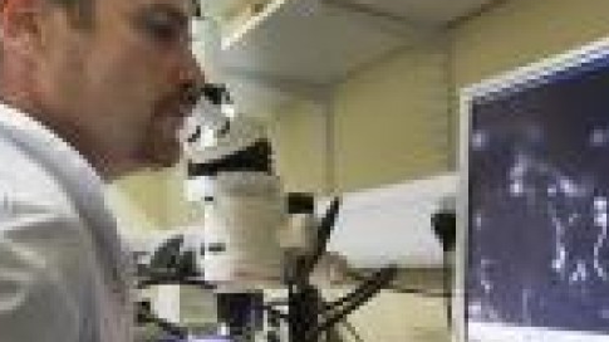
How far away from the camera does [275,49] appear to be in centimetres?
202

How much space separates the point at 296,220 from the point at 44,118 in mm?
586

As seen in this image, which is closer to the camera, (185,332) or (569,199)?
(569,199)

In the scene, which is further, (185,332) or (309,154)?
(309,154)

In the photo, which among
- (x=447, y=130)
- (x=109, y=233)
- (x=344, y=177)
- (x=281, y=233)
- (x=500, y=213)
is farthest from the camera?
(x=344, y=177)

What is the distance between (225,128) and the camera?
1372 millimetres

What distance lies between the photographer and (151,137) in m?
1.05

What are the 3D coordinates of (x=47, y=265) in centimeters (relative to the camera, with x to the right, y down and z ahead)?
(-19, 7, 61)

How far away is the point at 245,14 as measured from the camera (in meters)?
2.23

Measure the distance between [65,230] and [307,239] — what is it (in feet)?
2.80

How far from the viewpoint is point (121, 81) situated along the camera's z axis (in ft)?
3.21

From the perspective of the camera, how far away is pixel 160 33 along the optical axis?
101 cm

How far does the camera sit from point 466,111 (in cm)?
108

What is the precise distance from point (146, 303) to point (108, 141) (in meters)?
1.05

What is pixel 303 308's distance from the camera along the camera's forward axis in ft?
4.70

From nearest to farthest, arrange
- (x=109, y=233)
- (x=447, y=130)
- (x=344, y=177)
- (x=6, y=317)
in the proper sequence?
(x=6, y=317) → (x=109, y=233) → (x=447, y=130) → (x=344, y=177)

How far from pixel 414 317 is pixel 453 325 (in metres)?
0.69

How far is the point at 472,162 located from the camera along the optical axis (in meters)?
1.07

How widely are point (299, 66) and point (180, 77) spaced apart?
3.59 feet

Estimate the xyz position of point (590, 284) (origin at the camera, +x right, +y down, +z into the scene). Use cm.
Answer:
(28, 11, 84)

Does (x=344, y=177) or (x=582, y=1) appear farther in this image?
(x=344, y=177)

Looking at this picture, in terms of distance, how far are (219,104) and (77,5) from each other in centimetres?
50

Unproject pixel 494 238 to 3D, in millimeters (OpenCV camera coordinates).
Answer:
(226, 80, 1013)
